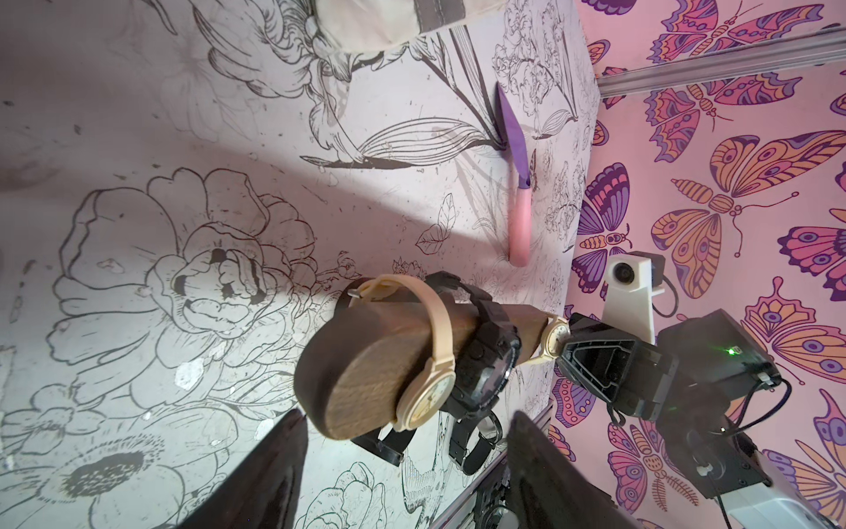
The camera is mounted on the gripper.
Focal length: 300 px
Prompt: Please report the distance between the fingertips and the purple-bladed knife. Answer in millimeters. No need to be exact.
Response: 326 mm

